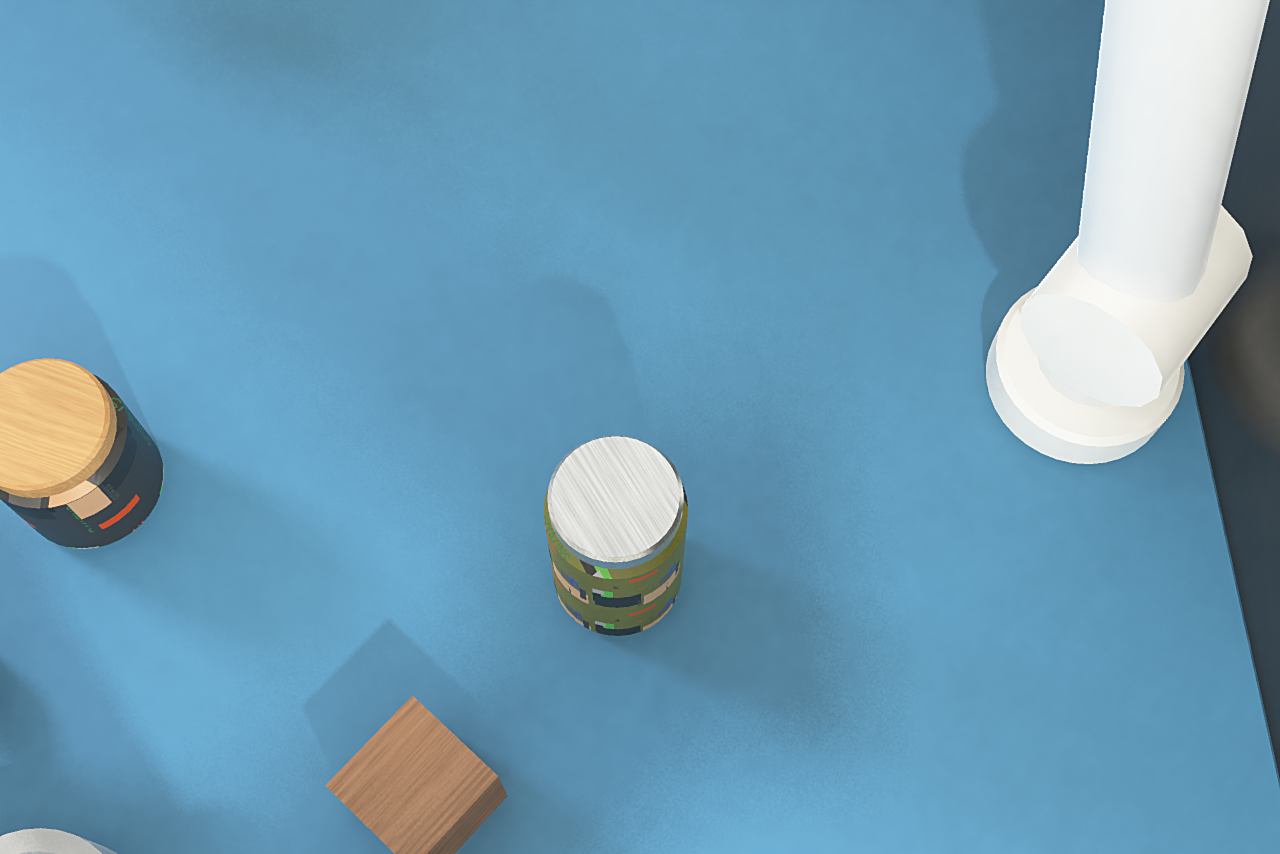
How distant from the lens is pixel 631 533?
28.18 inches

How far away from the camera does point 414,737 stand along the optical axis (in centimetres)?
75.0

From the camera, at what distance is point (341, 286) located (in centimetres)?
91.6

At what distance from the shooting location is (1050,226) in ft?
3.07

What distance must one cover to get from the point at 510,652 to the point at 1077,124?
496mm

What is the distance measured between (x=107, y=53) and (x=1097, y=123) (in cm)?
64.5

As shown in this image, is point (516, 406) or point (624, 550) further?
point (516, 406)

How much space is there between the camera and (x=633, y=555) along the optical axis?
2.336ft

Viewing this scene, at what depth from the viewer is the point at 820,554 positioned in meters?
0.85

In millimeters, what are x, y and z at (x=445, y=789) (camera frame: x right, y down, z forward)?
(-96, 179, 740)

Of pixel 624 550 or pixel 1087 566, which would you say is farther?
pixel 1087 566

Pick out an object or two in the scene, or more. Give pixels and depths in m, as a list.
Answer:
- jar (616, 533): 0.716 m

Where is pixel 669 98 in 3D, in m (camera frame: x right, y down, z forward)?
(0.019, -0.213, 0.971)

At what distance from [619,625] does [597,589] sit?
6.4cm

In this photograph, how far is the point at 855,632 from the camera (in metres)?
0.83

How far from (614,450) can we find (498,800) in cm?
20.2

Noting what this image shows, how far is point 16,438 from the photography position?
77.5 centimetres

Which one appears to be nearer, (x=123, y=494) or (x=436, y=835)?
(x=436, y=835)
